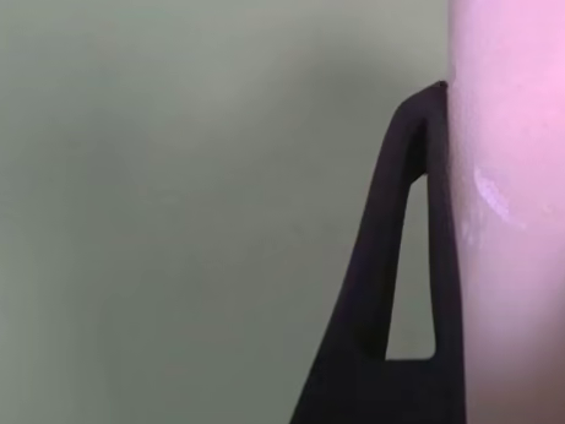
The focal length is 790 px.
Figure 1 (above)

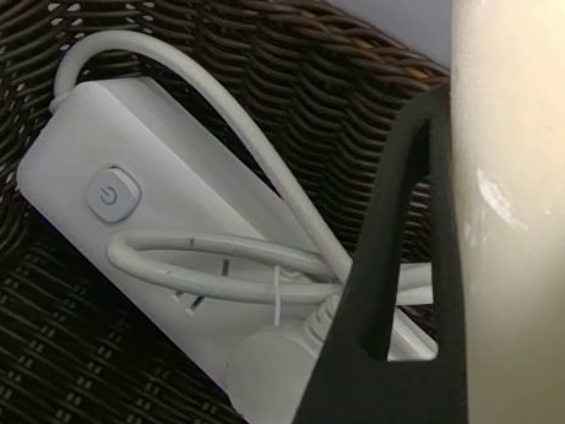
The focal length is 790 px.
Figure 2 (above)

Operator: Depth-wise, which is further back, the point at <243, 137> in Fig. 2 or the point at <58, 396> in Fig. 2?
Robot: The point at <58, 396> in Fig. 2.
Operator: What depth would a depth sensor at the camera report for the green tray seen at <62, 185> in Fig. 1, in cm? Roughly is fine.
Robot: About 25 cm.
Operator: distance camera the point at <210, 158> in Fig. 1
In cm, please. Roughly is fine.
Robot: About 25 cm.
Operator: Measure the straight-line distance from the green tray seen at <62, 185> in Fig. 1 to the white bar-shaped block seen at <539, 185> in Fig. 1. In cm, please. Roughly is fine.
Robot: About 16 cm.
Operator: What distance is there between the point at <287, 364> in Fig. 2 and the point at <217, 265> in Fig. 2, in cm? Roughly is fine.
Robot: About 4 cm.
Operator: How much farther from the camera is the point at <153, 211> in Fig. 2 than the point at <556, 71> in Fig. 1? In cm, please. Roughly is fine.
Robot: 13 cm.
